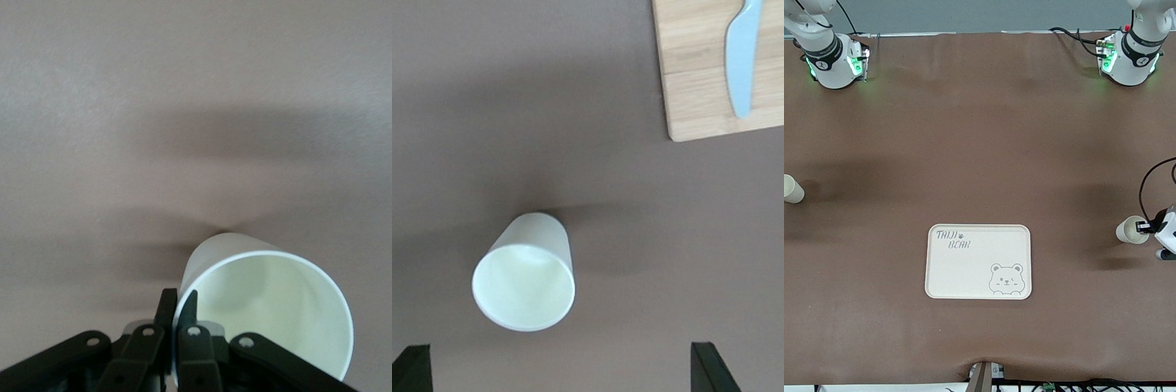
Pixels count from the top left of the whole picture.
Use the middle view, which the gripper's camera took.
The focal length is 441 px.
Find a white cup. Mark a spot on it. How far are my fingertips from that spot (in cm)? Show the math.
Where the fingertips would meet: pixel (561, 350), depth ≈ 16.4 cm
White cup: pixel (525, 274), depth ≈ 38.7 cm
Forward = object depth - fingertip depth = 38.7 - 16.4 = 22.3 cm
Right of the fingertips ≈ -4.6 cm
Down from the fingertips ≈ 1.4 cm
Straight-line distance = sqrt(forward^2 + right^2 + down^2) = sqrt(22.3^2 + (-4.6)^2 + 1.4^2) = 22.8 cm
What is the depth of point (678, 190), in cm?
37.9
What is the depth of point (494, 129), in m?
0.36
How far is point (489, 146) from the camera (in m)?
0.37
